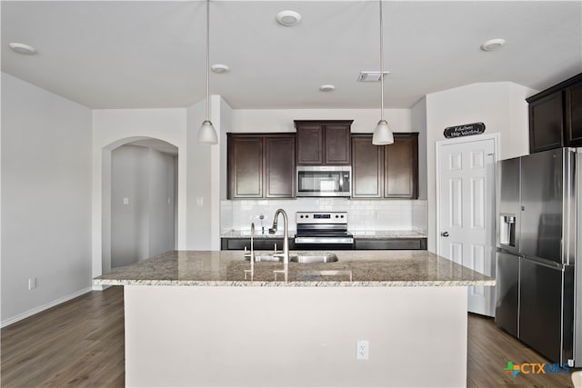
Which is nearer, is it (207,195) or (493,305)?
(493,305)

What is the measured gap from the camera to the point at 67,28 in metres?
2.59

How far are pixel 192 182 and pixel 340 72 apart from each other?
7.57ft

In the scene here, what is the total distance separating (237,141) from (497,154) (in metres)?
3.08

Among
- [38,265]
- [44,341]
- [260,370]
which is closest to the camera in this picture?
[260,370]

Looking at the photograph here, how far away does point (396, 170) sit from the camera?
181 inches

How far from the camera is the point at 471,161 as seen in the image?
153 inches

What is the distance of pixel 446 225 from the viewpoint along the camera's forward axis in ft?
13.5

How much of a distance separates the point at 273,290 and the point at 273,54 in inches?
81.1

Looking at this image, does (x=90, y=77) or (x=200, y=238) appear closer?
(x=90, y=77)

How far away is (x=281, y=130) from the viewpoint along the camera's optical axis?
4953 mm

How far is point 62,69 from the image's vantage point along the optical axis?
11.2ft

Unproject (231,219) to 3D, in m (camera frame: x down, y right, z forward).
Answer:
(0.36, -0.83, 4.85)

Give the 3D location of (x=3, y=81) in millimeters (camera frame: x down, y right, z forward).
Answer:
(-1145, -2923, 3521)

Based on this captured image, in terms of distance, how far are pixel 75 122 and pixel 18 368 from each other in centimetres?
305

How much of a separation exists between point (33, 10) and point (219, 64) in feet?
4.70

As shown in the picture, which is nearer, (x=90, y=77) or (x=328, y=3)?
(x=328, y=3)

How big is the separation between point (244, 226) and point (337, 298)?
9.71ft

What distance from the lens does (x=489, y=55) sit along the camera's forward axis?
3100 millimetres

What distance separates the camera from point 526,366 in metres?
2.68

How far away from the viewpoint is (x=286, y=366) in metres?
2.12

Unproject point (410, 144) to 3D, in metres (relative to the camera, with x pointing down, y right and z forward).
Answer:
(-0.66, 1.58, 4.58)

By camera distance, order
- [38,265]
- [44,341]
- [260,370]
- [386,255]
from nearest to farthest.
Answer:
1. [260,370]
2. [386,255]
3. [44,341]
4. [38,265]
